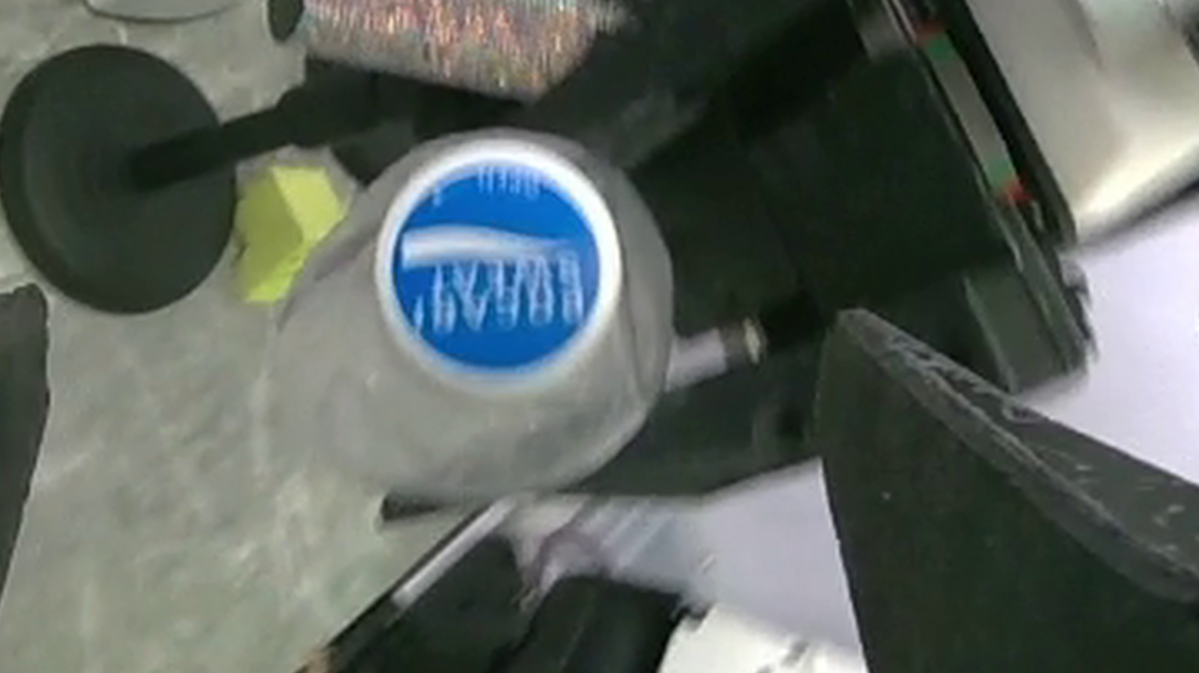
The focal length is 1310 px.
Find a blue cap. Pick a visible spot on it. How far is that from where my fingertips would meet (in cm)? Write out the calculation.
Where the fingertips would meet: pixel (433, 330), depth ≈ 14.9 cm
Blue cap: pixel (501, 251), depth ≈ 15.1 cm
Ahead = object depth − fingertip depth = 15.1 − 14.9 = 0.2 cm
Right of the fingertips ≈ 0.8 cm
Down from the fingertips ≈ -0.9 cm
Distance = √(ahead² + right² + down²) = √(0.2² + 0.8² + (-0.9)²) = 1.2 cm
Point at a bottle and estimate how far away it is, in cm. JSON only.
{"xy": [471, 351], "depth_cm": 15.0}
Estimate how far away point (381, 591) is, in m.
0.604
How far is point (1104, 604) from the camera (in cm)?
7.9
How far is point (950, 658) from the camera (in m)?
0.105
